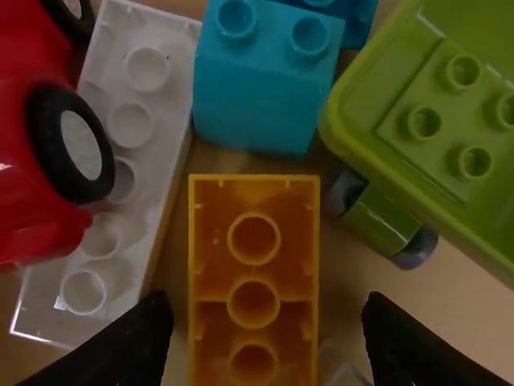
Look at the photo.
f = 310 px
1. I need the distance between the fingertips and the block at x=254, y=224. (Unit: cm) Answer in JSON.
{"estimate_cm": 3.3}
